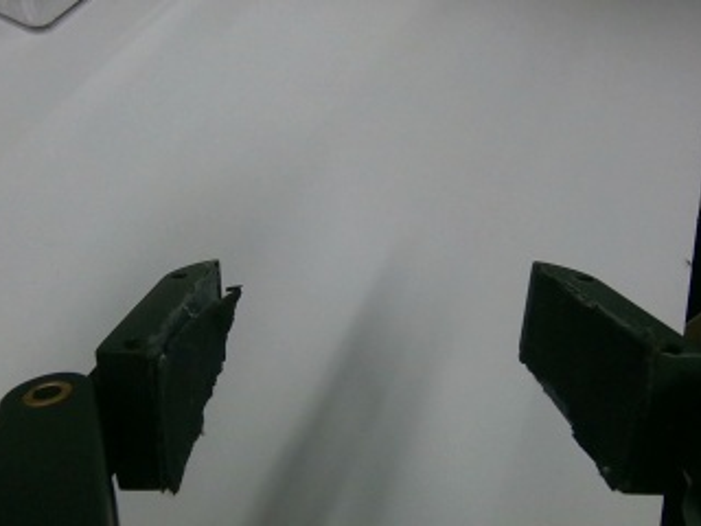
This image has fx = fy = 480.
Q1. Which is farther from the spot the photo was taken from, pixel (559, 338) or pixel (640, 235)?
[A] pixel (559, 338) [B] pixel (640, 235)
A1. B

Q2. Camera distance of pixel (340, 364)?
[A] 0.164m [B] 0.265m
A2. A

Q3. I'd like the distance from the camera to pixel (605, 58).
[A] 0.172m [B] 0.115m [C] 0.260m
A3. C

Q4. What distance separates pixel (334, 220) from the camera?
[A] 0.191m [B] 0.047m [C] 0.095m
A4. A

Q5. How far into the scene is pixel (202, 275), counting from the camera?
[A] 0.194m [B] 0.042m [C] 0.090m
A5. C

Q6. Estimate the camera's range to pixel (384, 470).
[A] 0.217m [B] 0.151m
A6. B

